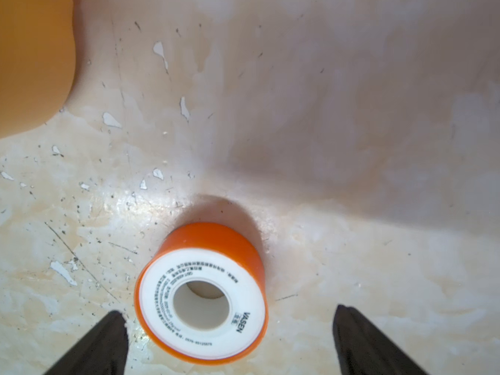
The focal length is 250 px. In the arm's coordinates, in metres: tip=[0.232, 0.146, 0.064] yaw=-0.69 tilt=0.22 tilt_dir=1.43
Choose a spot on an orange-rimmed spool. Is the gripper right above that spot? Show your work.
Orange-rimmed spool: pixel (203, 271)
Where the gripper would land: (241, 271)
Offset right in the picture ≈ -0.020 m
Offset up in the picture ≈ -0.002 m
Picture right, in the arm's axes = (cos(yaw), sin(yaw)) = (cos(-0.69), sin(-0.69)) = (0.771, -0.637)
Picture up, in the arm's axes = (-sin(yaw), cos(yaw)) = (0.637, 0.771)
Move = offset right * picture right + offset up * picture up = -0.020 * (0.771, -0.637) + (-0.002) * (0.637, 0.771) = (-0.017, 0.011) m
Target = tip + move = (0.232, 0.146) + (-0.017, 0.011) = (0.215, 0.157) m
Length of the move = sqrt((-0.017)^2 + 0.011^2) = 0.02025 m
Lined up (within 0.02 m)? 0.02025 >= 0.02, so no
